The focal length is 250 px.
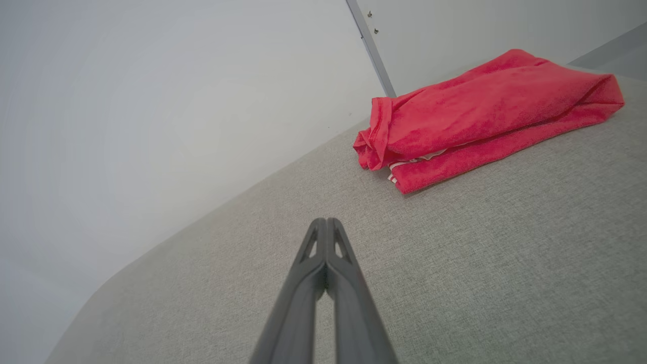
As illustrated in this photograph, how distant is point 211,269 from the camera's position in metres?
0.328

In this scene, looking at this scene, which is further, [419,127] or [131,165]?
[131,165]

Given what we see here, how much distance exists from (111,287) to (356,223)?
62.1 cm

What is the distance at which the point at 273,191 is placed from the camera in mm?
399

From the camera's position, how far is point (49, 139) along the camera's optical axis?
585 mm

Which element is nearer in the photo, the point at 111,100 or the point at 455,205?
the point at 455,205

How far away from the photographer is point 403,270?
19.3 cm

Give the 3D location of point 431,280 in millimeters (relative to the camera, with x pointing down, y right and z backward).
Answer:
(71, 79, -177)

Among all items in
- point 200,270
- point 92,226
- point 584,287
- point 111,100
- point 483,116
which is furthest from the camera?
point 92,226

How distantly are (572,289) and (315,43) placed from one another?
2.001ft

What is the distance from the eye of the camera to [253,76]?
592 millimetres

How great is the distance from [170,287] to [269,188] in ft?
0.669

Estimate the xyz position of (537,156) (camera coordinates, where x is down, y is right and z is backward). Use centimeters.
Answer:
(-2.2, 18.7, -20.9)

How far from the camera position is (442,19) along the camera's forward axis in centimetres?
62.4

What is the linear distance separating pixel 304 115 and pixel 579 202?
22.33 inches

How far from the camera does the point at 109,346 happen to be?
1.122ft

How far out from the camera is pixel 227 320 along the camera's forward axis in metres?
0.250
